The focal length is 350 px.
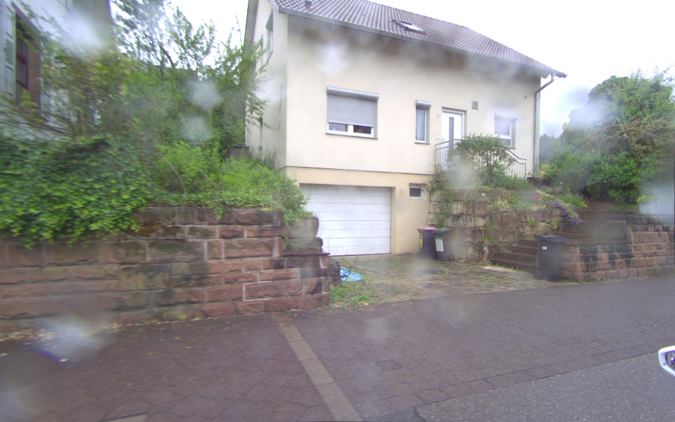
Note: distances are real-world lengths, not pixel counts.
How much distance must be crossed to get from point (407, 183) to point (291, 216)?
643 centimetres

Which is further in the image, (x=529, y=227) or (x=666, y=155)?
(x=666, y=155)

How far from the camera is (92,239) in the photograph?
3913 mm

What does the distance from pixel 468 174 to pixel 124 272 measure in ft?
31.9

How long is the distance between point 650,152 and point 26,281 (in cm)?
1537

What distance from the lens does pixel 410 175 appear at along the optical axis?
11473mm

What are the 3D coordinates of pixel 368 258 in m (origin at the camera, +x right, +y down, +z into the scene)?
(0.90, 1.38, 11.09)

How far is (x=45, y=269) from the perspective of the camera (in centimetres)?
386

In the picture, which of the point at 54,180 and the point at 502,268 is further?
the point at 502,268

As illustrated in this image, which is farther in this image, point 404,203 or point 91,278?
point 404,203

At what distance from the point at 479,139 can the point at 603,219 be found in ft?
12.9

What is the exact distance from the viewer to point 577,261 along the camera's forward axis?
7372 millimetres

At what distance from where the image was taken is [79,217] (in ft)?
12.8

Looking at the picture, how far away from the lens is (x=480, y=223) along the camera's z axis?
32.4 ft

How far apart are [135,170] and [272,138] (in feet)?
23.4

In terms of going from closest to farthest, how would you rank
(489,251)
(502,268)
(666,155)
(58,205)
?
(58,205) < (502,268) < (489,251) < (666,155)

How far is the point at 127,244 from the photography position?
419cm

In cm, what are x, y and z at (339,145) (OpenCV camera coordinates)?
(-2, -199, 1043)

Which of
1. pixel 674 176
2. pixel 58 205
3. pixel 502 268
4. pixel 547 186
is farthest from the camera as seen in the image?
pixel 547 186

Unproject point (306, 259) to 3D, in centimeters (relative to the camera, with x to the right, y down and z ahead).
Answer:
(-58, 76, 591)

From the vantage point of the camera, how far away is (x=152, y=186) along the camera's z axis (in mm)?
4784

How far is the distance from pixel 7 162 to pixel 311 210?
284 inches

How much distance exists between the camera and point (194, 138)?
7.73m
